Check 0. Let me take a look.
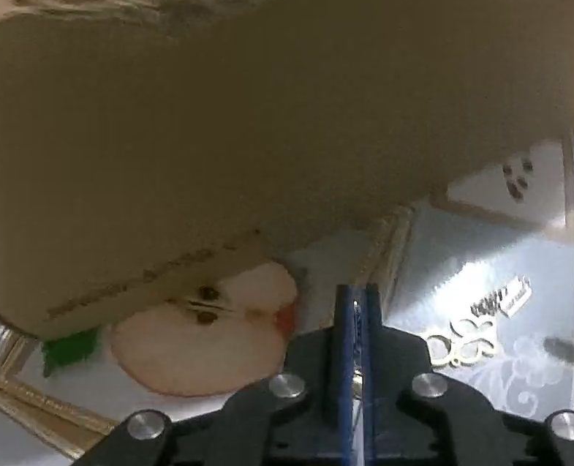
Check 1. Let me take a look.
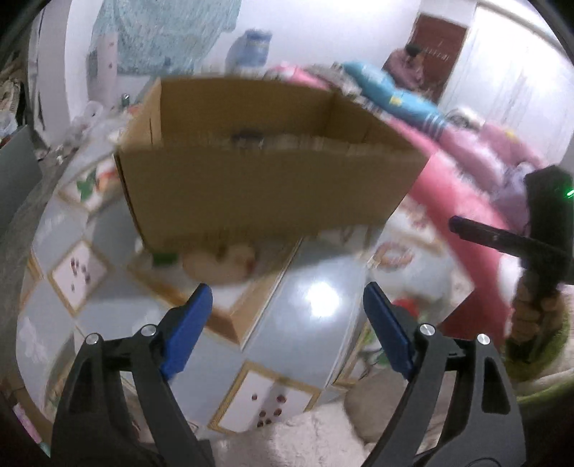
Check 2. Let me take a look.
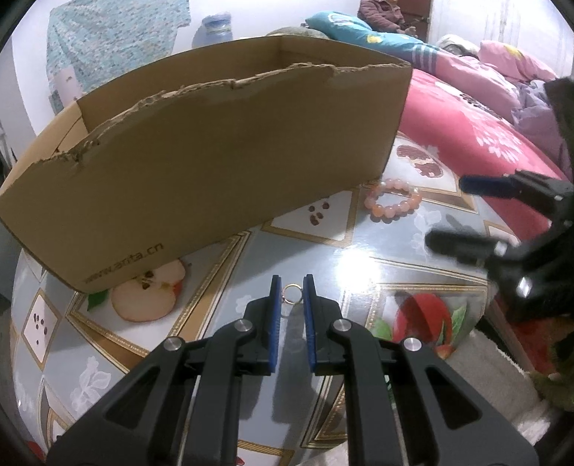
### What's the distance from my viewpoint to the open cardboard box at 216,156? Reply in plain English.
About 11.1 cm.

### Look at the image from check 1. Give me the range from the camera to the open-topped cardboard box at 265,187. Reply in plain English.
16.2 cm, roughly.

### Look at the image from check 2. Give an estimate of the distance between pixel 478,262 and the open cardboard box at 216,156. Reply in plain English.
I'd say 14.7 cm.

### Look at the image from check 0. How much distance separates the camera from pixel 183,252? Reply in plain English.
Around 13.6 cm.

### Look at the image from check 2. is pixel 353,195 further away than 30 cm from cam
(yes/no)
no

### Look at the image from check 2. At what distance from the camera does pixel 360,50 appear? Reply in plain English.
Roughly 14.9 cm.

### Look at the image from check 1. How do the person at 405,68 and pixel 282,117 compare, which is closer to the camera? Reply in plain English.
Pretty sure it's pixel 282,117.

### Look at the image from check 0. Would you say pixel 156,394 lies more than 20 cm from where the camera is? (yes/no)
no

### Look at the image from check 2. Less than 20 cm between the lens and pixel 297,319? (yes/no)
yes

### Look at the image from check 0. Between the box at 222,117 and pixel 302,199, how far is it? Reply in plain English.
It's about 4.8 cm.

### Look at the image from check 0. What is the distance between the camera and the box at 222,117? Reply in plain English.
Roughly 9.8 cm from the viewpoint.

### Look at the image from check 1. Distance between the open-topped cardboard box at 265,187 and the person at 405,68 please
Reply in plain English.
Approximately 217.7 cm.

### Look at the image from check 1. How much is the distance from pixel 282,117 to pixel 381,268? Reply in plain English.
Just about 28.3 cm.

